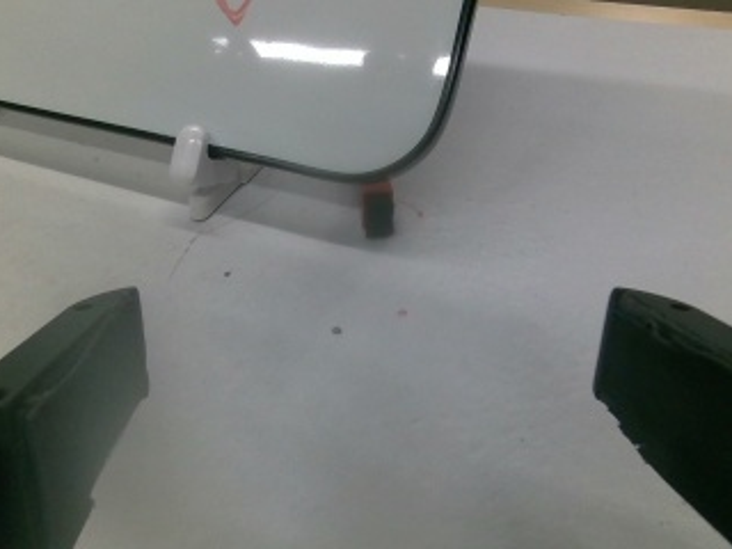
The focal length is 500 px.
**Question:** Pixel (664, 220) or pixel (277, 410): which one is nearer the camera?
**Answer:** pixel (277, 410)

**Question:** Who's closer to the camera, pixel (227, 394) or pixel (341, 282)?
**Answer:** pixel (227, 394)

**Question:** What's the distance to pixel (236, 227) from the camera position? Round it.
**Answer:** 19 centimeters

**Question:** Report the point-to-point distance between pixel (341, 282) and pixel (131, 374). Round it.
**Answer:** 10 centimeters

